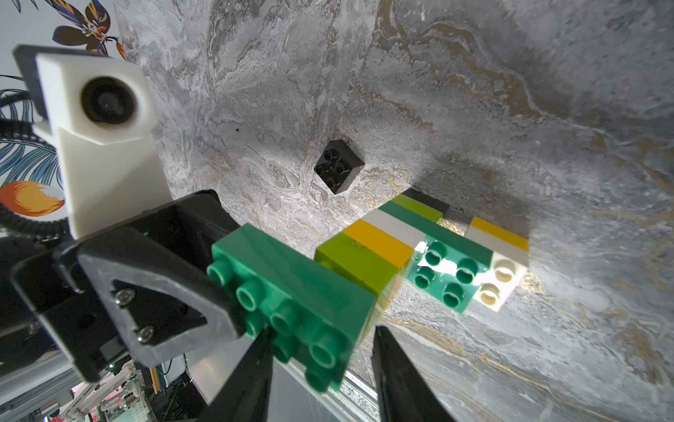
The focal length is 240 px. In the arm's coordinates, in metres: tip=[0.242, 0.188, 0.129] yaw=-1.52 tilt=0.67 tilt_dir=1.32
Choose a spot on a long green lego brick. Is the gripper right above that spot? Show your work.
Long green lego brick: pixel (293, 296)
Going straight down, the gripper lands at: (328, 340)
Offset right in the image ≈ -0.004 m
Offset up in the image ≈ 0.026 m
Image right, in the arm's axes = (cos(yaw), sin(yaw)) = (cos(-1.52), sin(-1.52)) = (0.051, -0.999)
Image up, in the arm's axes = (-sin(yaw), cos(yaw)) = (0.999, 0.051)
Move = offset right · image right + offset up · image up = -0.004 · (0.051, -0.999) + 0.026 · (0.999, 0.051) = (0.026, 0.005) m
Goal = tip + move = (0.242, 0.188) + (0.026, 0.005) = (0.268, 0.193) m
Distance to move = √(0.026² + 0.005²) = 0.026 m
Lined up (within 0.02 m)? 0.026 ≥ 0.02, so no
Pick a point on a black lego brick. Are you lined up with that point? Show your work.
Black lego brick: pixel (338, 167)
Going straight down, the gripper lands at: (328, 340)
Offset right in the image ≈ -0.069 m, after correcting for the viewing angle (in raw pixels, the point is right of the landing spot)
Offset up in the image ≈ 0.049 m
Image right, in the arm's axes = (cos(yaw), sin(yaw)) = (cos(-1.52), sin(-1.52)) = (0.051, -0.999)
Image up, in the arm's axes = (-sin(yaw), cos(yaw)) = (0.999, 0.051)
Move = offset right · image right + offset up · image up = -0.069 · (0.051, -0.999) + 0.049 · (0.999, 0.051) = (0.045, 0.071) m
Goal = tip + move = (0.242, 0.188) + (0.045, 0.071) = (0.287, 0.259) m
Distance to move = √(0.045² + 0.071²) = 0.084 m
Lined up (within 0.02 m)? 0.084 ≥ 0.02, so no
